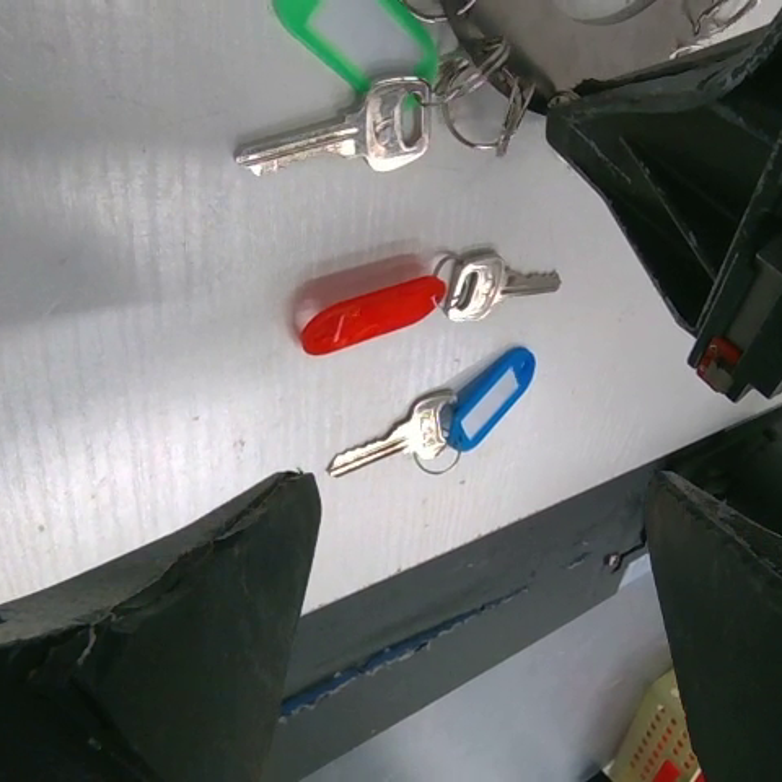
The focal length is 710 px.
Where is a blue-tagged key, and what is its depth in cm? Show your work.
Position in the image: (487, 398)
Endpoints: (448, 442), (527, 350)
Size in pixels = sqrt((527 - 448)^2 + (442 - 350)^2) = 121 px
True size: about 4.4 cm
Distance from the camera = focal length * true size / size in pixels = 710 * 4.4 / 121 = 25.8 cm
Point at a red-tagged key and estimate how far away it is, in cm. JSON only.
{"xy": [391, 308], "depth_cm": 20.4}
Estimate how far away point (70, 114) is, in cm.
13.1
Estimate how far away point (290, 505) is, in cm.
13.0
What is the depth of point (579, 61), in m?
0.20
